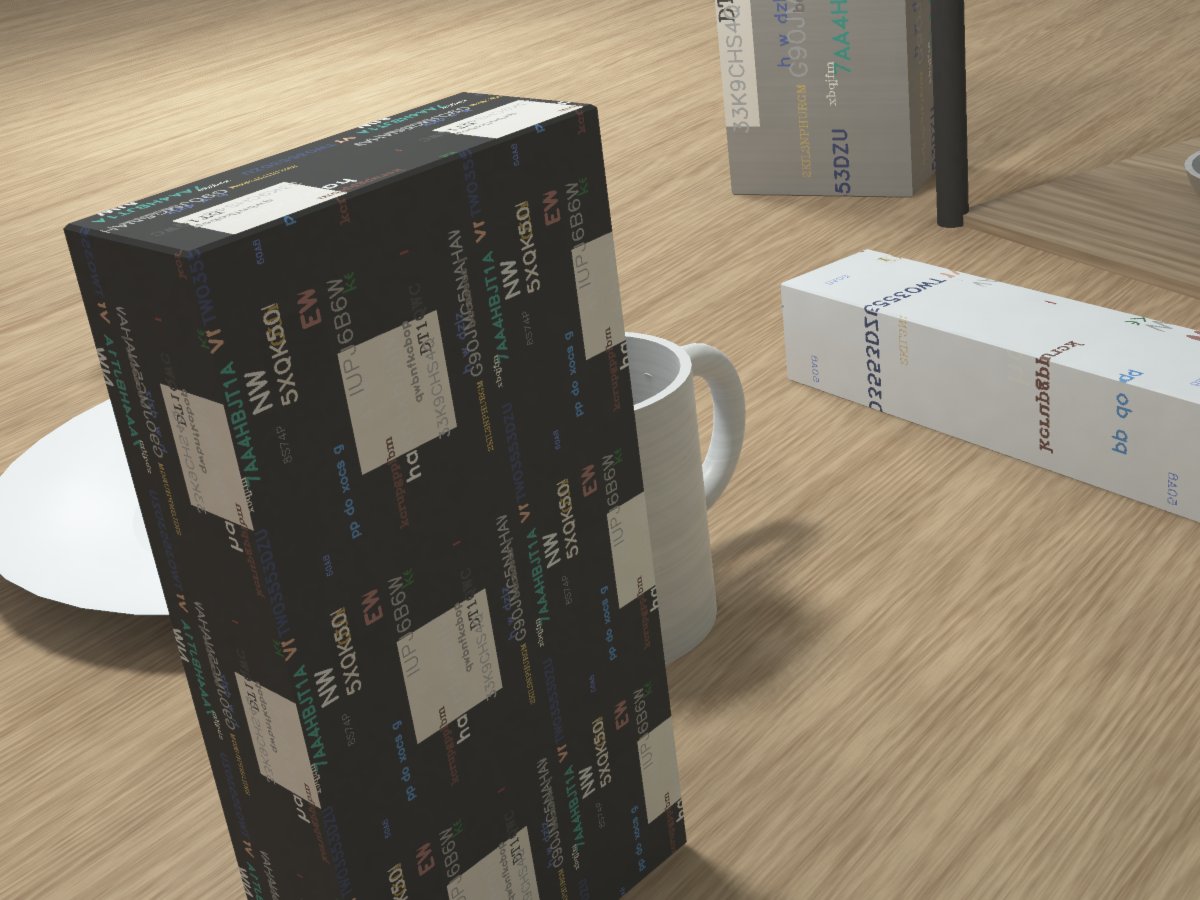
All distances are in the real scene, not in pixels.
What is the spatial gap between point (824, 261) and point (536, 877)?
1.483 ft

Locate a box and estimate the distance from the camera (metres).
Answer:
(401,504), 0.285 metres

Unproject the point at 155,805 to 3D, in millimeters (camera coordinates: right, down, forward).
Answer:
(-116, 93, 414)

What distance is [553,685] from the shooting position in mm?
326

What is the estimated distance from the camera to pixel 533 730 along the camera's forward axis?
32.4 cm

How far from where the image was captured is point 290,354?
260mm

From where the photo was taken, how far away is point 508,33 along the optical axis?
135.9 centimetres

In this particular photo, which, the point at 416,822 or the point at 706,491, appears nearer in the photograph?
the point at 416,822

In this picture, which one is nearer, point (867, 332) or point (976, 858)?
point (976, 858)

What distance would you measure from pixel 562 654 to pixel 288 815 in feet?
0.210

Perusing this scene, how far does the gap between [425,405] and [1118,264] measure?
18.41 inches

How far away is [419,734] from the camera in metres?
0.300

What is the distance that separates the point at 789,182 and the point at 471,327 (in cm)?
56.8

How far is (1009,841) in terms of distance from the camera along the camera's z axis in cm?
36.2

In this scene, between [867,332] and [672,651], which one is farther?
[867,332]

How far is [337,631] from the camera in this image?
11.02 inches

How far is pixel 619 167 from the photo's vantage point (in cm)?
92.5

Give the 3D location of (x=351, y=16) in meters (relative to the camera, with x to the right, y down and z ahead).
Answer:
(-0.242, -0.422, 1.544)
